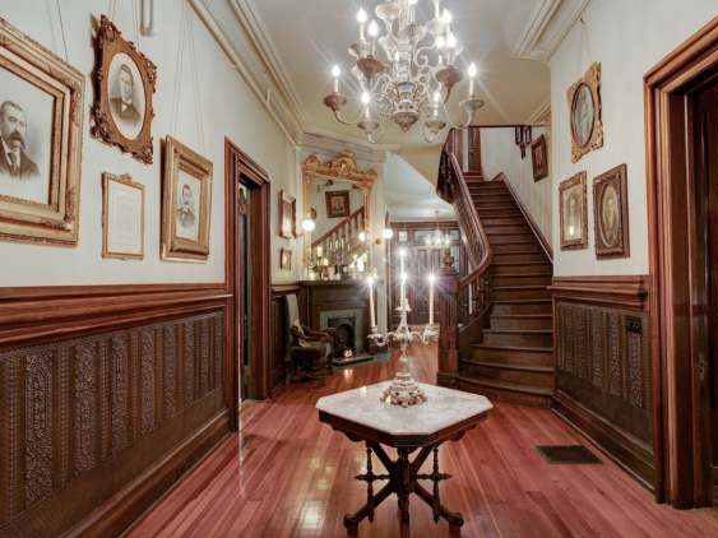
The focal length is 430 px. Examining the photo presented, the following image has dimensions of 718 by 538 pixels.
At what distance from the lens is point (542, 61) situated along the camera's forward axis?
4.24 meters

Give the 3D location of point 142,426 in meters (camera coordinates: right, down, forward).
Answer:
(-1.24, 0.90, 2.51)

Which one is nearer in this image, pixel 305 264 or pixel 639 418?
pixel 639 418

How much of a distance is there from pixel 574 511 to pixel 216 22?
419cm

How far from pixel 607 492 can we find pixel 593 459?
49cm

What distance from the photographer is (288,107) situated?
18.5 ft

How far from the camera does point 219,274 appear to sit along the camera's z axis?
12.3ft

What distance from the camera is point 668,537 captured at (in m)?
2.08

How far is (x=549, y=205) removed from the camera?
6.03 meters

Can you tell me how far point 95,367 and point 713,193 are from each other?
11.7 feet

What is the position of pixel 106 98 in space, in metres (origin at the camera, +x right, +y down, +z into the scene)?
(-1.27, -0.86, 2.21)

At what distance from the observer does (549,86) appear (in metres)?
4.99

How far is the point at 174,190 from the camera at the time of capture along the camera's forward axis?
2.89 m

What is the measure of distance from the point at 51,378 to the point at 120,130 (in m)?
1.29

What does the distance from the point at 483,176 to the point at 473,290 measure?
5.04 m

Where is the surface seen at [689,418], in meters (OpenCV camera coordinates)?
(1.89, 0.86, 2.37)

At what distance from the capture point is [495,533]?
2.17 meters

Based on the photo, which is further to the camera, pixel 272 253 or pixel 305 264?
pixel 305 264

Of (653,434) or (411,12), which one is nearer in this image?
(653,434)

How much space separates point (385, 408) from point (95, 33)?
235 cm

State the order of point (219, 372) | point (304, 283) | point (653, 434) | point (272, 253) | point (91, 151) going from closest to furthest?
point (91, 151) → point (653, 434) → point (219, 372) → point (272, 253) → point (304, 283)

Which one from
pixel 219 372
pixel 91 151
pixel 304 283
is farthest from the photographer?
pixel 304 283

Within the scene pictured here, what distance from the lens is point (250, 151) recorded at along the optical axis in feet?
14.8
